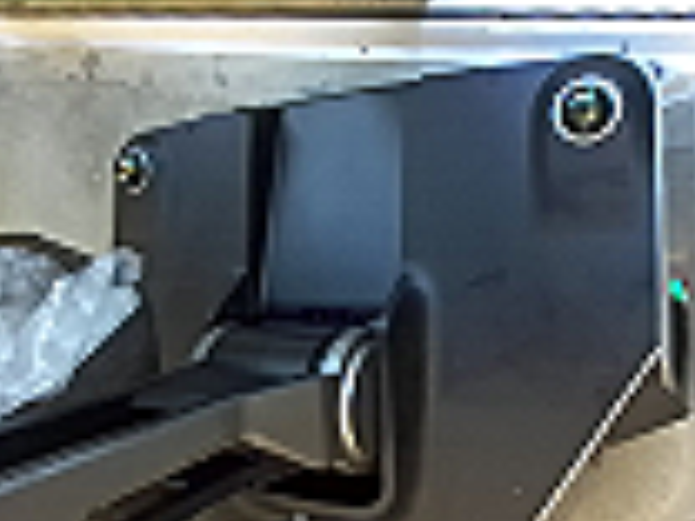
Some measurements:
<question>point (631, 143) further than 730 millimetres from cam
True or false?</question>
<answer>false</answer>
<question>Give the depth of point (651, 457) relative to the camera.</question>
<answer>~693 millimetres</answer>
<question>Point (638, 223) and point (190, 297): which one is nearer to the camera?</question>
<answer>point (638, 223)</answer>
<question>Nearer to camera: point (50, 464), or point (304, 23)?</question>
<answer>point (50, 464)</answer>
